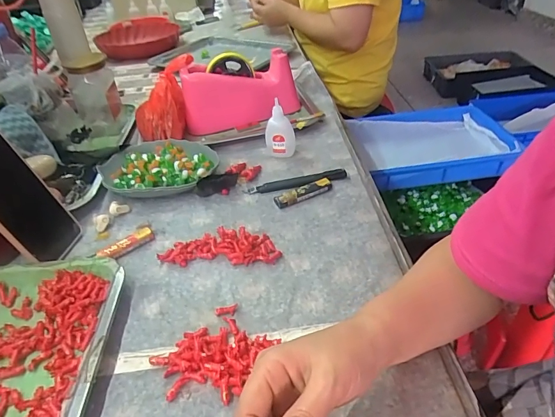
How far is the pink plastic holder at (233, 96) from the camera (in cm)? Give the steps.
Opposite edges: (184, 102), (294, 81)
Physical size ≈ 19.6 cm
Size in the image = √((294 − 184)² + (102 − 81)²) = 112 px
Focal length ≈ 410 px
Depth = focal length × physical size ÷ size in the image = 410 × 19.6 ÷ 112 = 71.8 cm
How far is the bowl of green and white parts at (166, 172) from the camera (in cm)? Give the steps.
Opposite edges: (100, 174), (219, 160)
Physical size ≈ 17.7 cm
Size in the image = √((219 − 100)² + (174 − 160)²) = 120 px
Depth = focal length × physical size ÷ size in the image = 410 × 17.7 ÷ 120 = 60.5 cm
